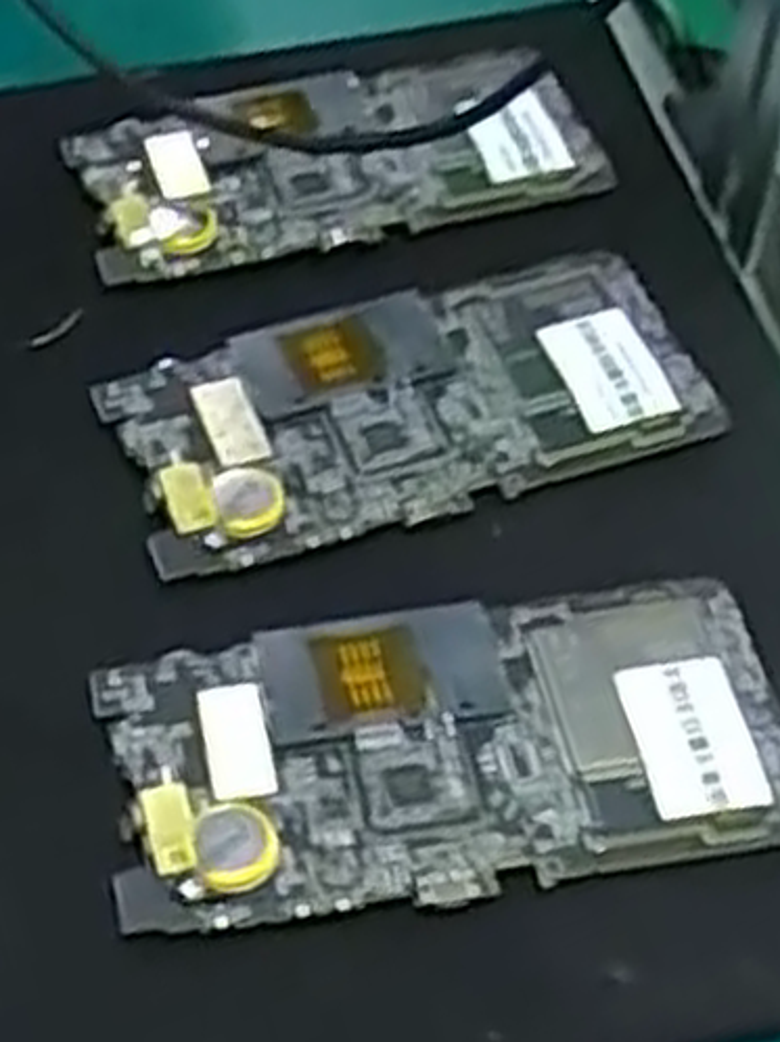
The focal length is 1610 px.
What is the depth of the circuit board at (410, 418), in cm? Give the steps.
Endpoints: (148, 541), (717, 389)
Physical size ≈ 15.8 cm
Apparent size = √((717 - 148)² + (541 - 389)²) = 589 px
Distance from the camera = focal length × physical size / apparent size = 1610 × 15.8 / 589 = 43.2 cm
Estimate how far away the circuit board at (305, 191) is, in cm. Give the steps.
Endpoints: (97, 207), (575, 110)
Physical size ≈ 14.8 cm
Apparent size = √((575 - 97)² + (207 - 110)²) = 488 px
Distance from the camera = focal length × physical size / apparent size = 1610 × 14.8 / 488 = 48.8 cm
